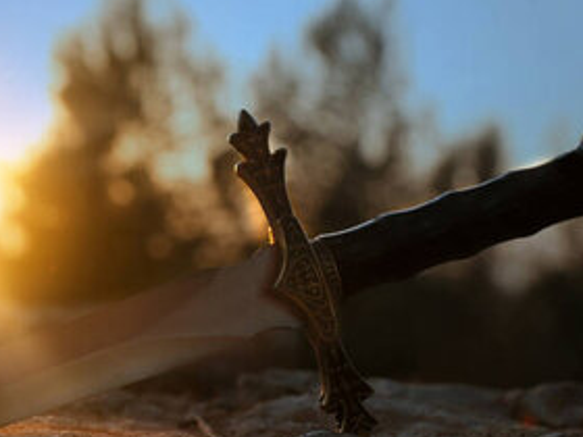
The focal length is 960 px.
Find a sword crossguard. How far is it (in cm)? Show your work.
Pixel: (305, 277)
Opposite edges: (242, 111), (359, 431)
Size in the image = sqrt((359 - 242)^2 + (431 - 111)^2) = 341 px
Actual size: about 11.9 cm
Distance from the camera = focal length * actual size / size in the image = 960 * 11.9 / 341 = 33.5 cm
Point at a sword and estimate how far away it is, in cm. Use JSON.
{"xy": [259, 292], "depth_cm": 33.4}
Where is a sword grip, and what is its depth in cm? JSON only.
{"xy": [511, 207], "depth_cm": 34.0}
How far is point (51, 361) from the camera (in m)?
0.31
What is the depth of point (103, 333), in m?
0.32
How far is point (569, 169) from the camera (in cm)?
33.9
